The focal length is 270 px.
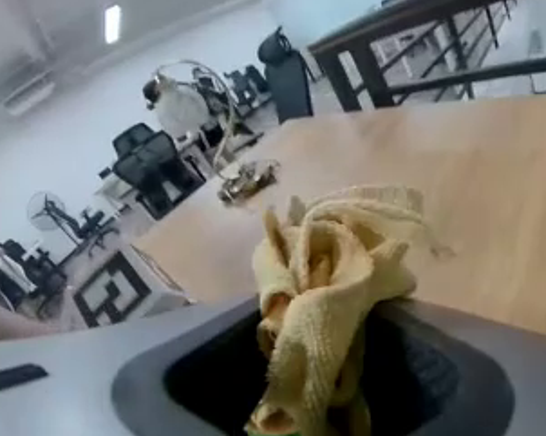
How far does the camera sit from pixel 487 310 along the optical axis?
0.220m

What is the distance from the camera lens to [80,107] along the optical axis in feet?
14.821

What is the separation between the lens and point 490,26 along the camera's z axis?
1.761 m

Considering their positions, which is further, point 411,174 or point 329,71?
point 329,71

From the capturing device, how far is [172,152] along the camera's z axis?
2.307 meters

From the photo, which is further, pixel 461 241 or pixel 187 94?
pixel 187 94

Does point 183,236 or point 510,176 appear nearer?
point 510,176

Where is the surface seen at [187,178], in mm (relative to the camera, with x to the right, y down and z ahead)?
(-775, -338, 2438)

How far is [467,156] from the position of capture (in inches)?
14.96

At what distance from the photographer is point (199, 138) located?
8.788ft

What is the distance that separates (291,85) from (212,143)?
1.636 metres

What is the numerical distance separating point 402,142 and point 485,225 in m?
0.305

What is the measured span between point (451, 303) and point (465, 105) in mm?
476

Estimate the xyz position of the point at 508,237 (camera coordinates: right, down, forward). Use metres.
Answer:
(0.266, 0.036, 0.250)

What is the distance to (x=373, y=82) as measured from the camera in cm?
74.1

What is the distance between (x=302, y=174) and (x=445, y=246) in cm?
41.8

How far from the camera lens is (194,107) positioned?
65.3 cm
